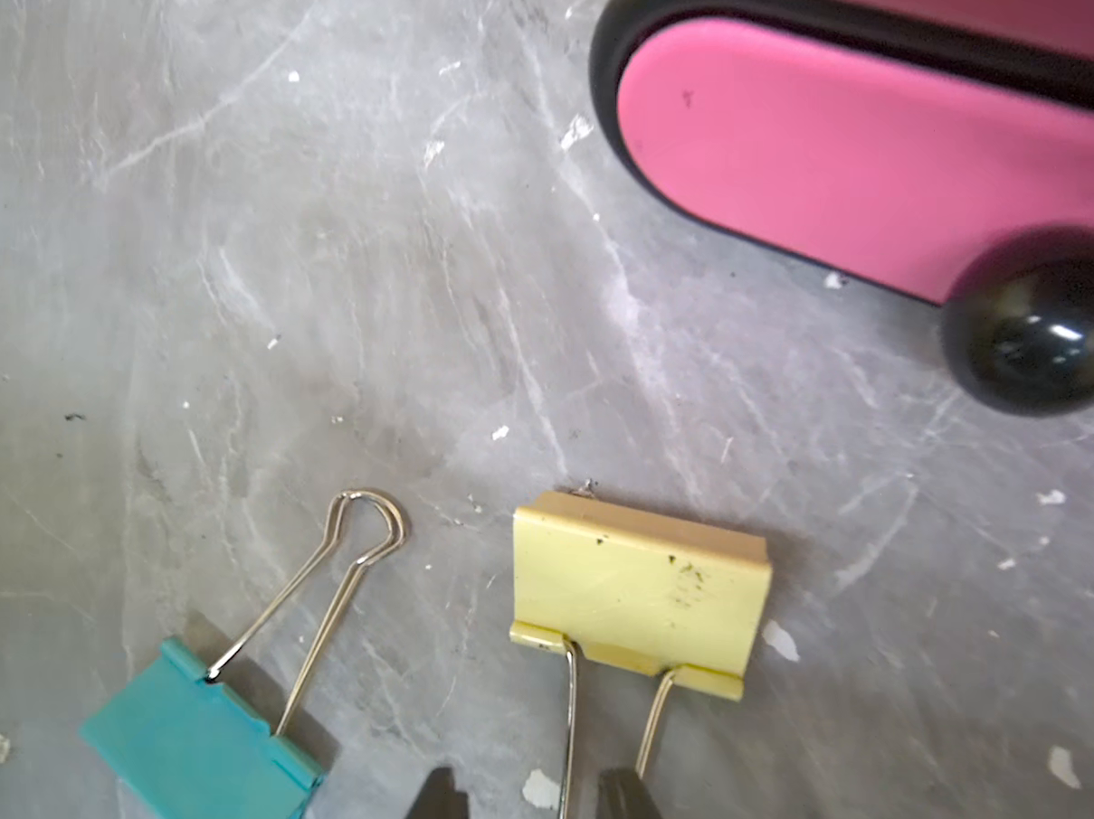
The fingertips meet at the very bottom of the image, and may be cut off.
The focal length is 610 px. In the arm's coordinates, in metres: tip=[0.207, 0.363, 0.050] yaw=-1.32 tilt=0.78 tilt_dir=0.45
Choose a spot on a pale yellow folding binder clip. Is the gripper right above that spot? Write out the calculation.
Pale yellow folding binder clip: pixel (638, 591)
Spot straight below the gripper: (560, 759)
Gap right in the picture: about 0.019 m
Gap up in the picture: about 0.032 m
Picture right, in the arm's axes = (cos(yaw), sin(yaw)) = (cos(-1.32), sin(-1.32)) = (0.248, -0.969)
Picture up, in the arm's axes = (-sin(yaw), cos(yaw)) = (0.969, 0.248)
Move = gap right * picture right + gap up * picture up = 0.019 * (0.248, -0.969) + 0.032 * (0.969, 0.248) = (0.036, -0.010) m
Target = tip + move = (0.207, 0.363) + (0.036, -0.010) = (0.243, 0.353) m
Length of the move = sqrt(0.036^2 + (-0.010)^2) = 0.037 m
Lined up (within 0.02 m)? 0.037 >= 0.02, so no
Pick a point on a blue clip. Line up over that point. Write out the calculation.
Blue clip: pixel (185, 741)
Spot straight below the gripper: (560, 759)
Gap right in the picture: about -0.084 m
Gap up in the picture: about 0.002 m
Picture right, in the arm's axes = (cos(yaw), sin(yaw)) = (cos(-1.32), sin(-1.32)) = (0.248, -0.969)
Picture up, in the arm's axes = (-sin(yaw), cos(yaw)) = (0.969, 0.248)
Move = gap right * picture right + gap up * picture up = -0.084 * (0.248, -0.969) + 0.002 * (0.969, 0.248) = (-0.019, 0.082) m
Target = tip + move = (0.207, 0.363) + (-0.019, 0.082) = (0.188, 0.445) m
Length of the move = sqrt((-0.019)^2 + 0.082^2) = 0.084 m
Lined up before moving (within 0.02 m)? 0.084 >= 0.02, so no
